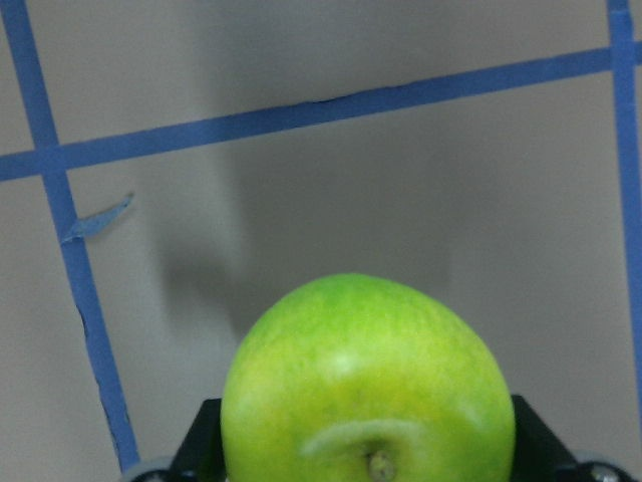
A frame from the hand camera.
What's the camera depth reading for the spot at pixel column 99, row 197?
Around 19.9 centimeters.
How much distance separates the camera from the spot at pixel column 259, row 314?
Roughly 21.1 centimeters.
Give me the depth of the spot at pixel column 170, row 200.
Somewhere near 20.2 centimeters.
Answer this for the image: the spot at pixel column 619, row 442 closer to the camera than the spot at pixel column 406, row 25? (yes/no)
no
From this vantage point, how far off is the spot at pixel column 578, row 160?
About 21.3 centimeters from the camera.
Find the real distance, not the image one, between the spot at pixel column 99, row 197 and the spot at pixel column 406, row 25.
15.0 centimeters or so.
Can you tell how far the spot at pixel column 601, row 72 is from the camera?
Looks like 20.9 centimeters.
